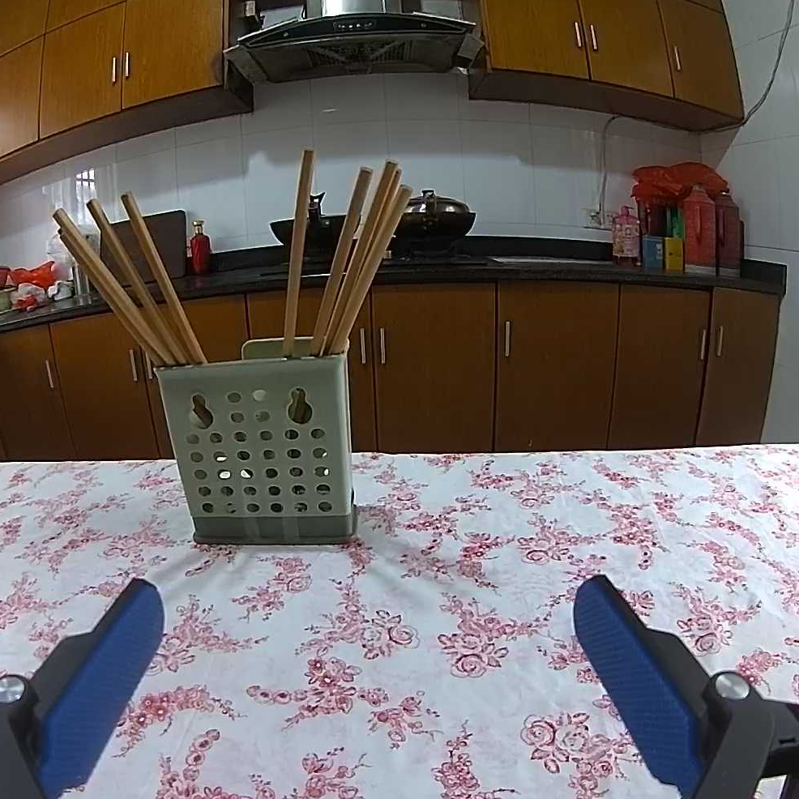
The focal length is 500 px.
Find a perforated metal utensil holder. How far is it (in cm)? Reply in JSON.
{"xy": [261, 424], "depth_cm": 32.9}
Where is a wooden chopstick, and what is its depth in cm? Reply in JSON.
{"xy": [185, 332], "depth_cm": 29.7}
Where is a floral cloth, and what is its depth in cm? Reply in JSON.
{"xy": [369, 753], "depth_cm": 19.9}
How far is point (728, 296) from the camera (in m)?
1.34
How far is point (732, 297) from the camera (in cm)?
134.2
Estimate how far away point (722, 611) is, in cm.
25.2
